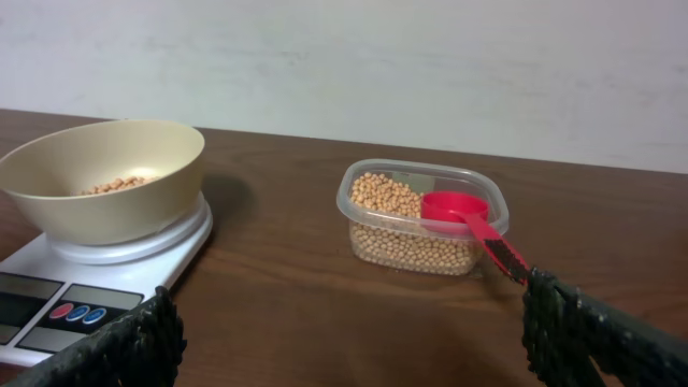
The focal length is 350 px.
Give the horizontal offset in the image from the fingertips to the white scale at 72,285.
A: right: 223 millimeters
B: left: 223 millimeters
B
From the jaws, how far left or right is the red scoop at 457,208?
A: left: 117 millimeters
B: right: 117 millimeters
B
What is the depth gap between the gripper fingertips and the bowl at 87,155, along the approach direction only?
A: 282 millimeters
B: 981 millimeters
C: 526 millimeters
A
For the bowl at 87,155, what's the left/right correction for the gripper?
A: left: 275 millimeters
B: right: 275 millimeters
A
How far forward until the jaws are level with the red scoop at 457,208?
A: 246 millimeters
B: 1068 millimeters
C: 513 millimeters
D: 118 millimeters
A
What's the approach-axis offset to the white scale at 72,285 from the fingertips?
A: 154 millimeters
B: 272 millimeters
A
